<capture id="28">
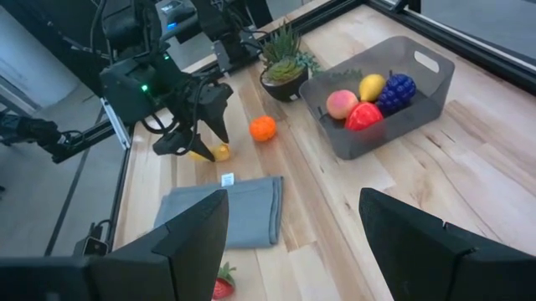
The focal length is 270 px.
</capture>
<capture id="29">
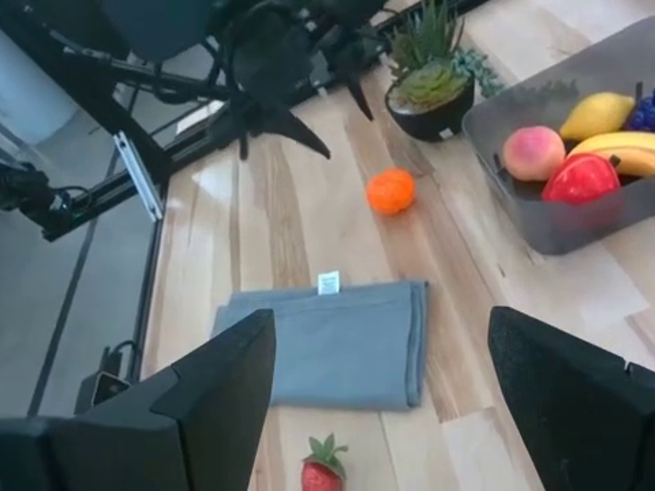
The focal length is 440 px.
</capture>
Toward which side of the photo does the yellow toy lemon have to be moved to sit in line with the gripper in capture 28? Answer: left
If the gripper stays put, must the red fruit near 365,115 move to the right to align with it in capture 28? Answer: no
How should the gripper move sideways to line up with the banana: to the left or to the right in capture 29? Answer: right
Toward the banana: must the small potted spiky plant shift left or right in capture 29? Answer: right
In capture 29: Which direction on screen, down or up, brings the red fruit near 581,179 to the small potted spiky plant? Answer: up
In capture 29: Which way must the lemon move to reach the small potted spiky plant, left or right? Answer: left
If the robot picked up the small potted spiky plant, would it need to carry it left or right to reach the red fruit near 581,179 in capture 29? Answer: right
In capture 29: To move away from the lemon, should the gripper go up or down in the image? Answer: down
